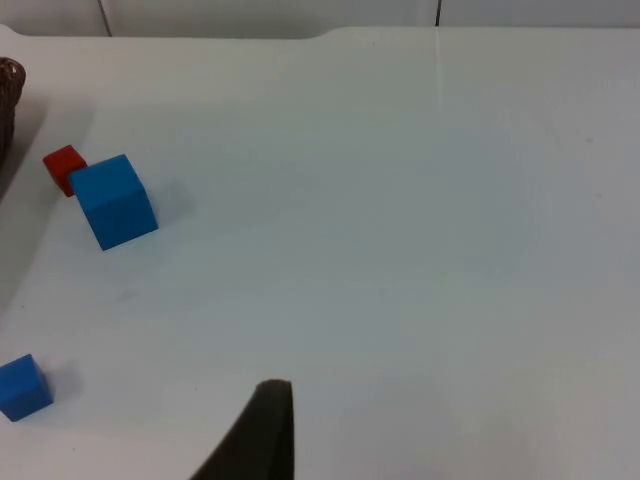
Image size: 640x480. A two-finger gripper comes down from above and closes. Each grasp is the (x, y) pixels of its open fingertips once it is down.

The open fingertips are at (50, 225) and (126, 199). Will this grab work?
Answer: No

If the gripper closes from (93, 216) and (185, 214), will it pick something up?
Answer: No

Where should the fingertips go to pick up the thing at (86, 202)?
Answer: [[72, 222], [156, 192]]

